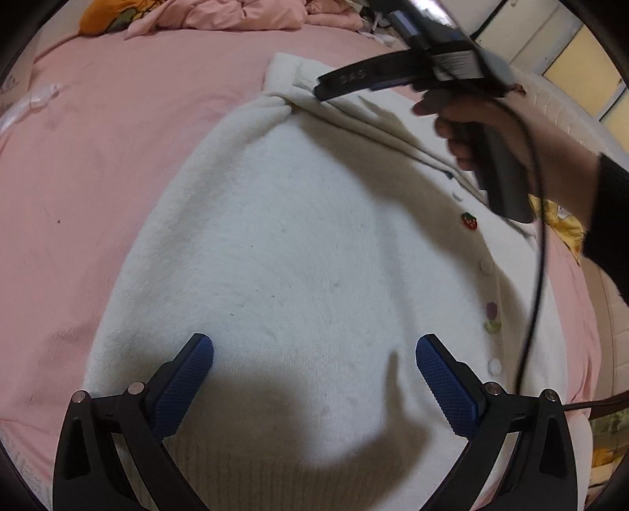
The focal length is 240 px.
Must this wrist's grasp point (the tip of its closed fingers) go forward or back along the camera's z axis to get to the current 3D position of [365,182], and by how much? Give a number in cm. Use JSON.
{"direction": "forward", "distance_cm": 4.5}

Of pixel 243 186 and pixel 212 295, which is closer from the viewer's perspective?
pixel 212 295

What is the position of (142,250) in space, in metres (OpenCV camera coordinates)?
(-0.080, -0.007, 0.092)

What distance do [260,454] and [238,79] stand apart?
0.34 metres

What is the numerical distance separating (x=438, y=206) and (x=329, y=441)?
0.669 ft

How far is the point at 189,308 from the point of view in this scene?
9.7 cm

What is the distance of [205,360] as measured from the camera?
8.5 cm

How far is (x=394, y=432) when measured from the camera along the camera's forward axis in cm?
10.0

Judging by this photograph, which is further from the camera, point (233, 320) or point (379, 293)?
point (379, 293)

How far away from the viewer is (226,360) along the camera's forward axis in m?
0.09

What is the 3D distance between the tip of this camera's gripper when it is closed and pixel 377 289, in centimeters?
4.3

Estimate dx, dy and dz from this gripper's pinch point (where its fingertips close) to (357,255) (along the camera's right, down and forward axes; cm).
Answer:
(2.5, -4.1, 1.2)

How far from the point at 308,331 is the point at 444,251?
13.0cm

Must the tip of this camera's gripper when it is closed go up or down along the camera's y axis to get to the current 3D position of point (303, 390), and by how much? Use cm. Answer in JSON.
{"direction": "down", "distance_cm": 2.1}

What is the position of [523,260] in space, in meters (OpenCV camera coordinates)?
(0.287, -0.007, 0.241)

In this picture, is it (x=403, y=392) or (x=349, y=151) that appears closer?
(x=403, y=392)

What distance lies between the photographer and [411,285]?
5.81 inches

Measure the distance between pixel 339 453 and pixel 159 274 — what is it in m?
0.12

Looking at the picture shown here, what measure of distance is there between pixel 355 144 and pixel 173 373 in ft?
0.70

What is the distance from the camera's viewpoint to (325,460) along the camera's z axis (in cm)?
8.5

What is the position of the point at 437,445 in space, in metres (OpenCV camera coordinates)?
(0.073, 0.106, 0.101)

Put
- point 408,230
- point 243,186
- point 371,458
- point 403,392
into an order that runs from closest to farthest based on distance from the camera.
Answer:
1. point 371,458
2. point 403,392
3. point 243,186
4. point 408,230

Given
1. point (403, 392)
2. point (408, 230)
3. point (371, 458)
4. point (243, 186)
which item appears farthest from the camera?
point (408, 230)

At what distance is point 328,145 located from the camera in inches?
7.15

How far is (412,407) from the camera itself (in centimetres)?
11.0

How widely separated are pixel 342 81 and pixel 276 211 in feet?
0.38

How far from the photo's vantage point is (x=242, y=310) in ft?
0.35
